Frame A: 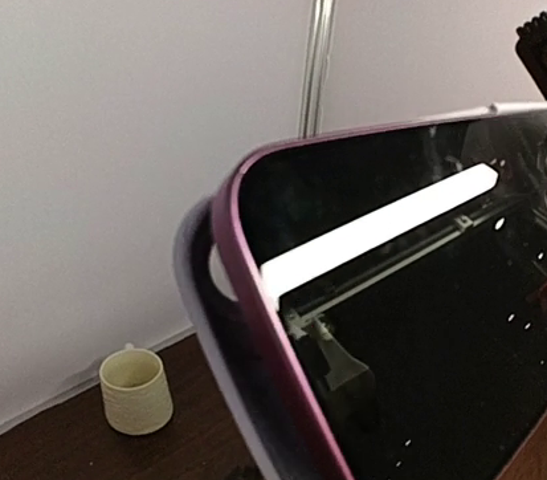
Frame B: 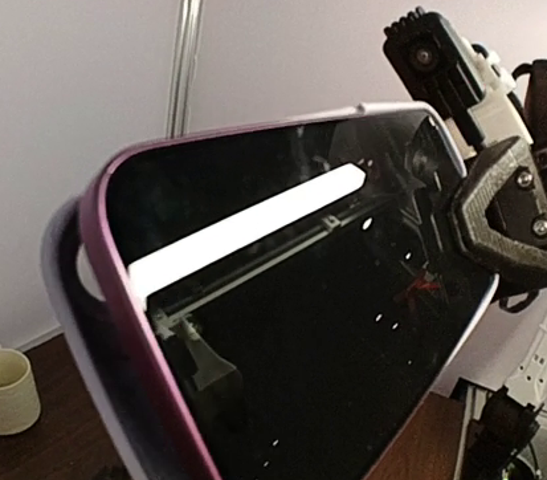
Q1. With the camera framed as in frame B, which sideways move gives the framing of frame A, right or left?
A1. left

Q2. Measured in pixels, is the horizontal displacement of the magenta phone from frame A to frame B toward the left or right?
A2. left

